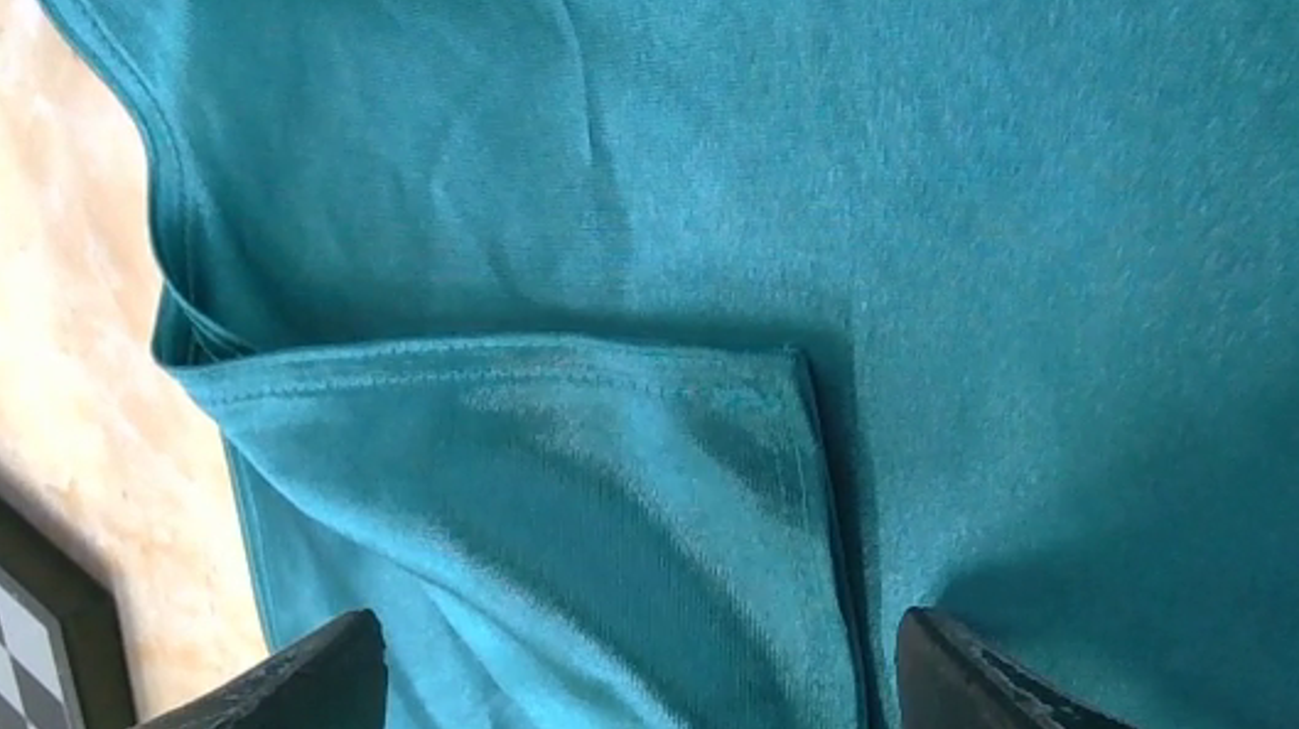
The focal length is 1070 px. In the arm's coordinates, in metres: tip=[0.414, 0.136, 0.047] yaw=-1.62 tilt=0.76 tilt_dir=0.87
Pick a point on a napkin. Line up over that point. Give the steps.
Napkin: pixel (1224, 258)
Spot straight below the gripper: (716, 578)
Gap right in the picture ≈ 0.059 m
Gap up in the picture ≈ 0.057 m
Picture right, in the arm's axes = (cos(yaw), sin(yaw)) = (cos(-1.62), sin(-1.62)) = (-0.049, -0.999)
Picture up, in the arm's axes = (-sin(yaw), cos(yaw)) = (0.999, -0.049)
Move = gap right · picture right + gap up · picture up = 0.059 · (-0.049, -0.999) + 0.057 · (0.999, -0.049) = (0.054, -0.062) m
New position = tip + move = (0.414, 0.136) + (0.054, -0.062) = (0.468, 0.074) m
Length of the move = √(0.054² + (-0.062)²) = 0.082 m
Lined up already (within 0.02 m)? 0.082 ≥ 0.02, so no
